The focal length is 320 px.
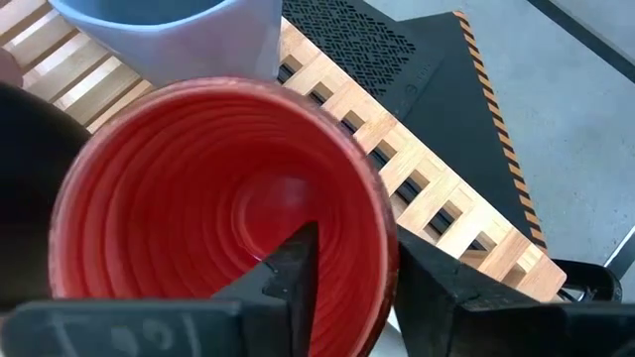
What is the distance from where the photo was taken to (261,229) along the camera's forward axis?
148 mm

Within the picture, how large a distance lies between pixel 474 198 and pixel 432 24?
106.3 centimetres

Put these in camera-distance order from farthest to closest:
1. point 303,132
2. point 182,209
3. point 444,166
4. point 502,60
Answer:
point 502,60, point 444,166, point 182,209, point 303,132

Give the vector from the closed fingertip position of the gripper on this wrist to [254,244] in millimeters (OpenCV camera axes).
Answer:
(-41, 10, 38)

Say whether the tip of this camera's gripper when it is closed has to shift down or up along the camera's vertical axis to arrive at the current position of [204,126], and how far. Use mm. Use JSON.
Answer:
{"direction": "up", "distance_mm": 36}

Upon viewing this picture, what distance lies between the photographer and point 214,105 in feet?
0.298

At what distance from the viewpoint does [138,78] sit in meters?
0.207

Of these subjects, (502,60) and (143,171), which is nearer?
(143,171)

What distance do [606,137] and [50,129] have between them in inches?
60.04

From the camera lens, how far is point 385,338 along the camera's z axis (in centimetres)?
18.4

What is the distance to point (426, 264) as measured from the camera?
0.239 feet

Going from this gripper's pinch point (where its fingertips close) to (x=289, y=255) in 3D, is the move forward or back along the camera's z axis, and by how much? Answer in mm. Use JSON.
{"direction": "back", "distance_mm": 30}

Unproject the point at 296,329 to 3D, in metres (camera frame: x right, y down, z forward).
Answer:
(-0.005, 0.028, 0.060)

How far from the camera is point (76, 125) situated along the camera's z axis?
15.7 cm

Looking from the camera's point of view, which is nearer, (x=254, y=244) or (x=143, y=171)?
(x=143, y=171)

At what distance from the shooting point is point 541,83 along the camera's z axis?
1.177 m

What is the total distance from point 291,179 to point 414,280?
0.273 feet

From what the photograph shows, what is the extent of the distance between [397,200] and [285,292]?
0.149m

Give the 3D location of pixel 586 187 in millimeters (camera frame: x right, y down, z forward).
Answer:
(911, 21, 1098)

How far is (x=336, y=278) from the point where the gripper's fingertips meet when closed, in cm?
2.0

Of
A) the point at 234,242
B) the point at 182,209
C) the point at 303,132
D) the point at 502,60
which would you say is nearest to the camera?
the point at 303,132

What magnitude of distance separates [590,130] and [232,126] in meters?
1.450

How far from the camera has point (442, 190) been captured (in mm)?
200

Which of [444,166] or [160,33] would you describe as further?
[444,166]

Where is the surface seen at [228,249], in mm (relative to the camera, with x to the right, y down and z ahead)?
(-41, 30, 142)

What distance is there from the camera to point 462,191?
0.201 metres

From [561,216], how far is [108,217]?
51.42 inches
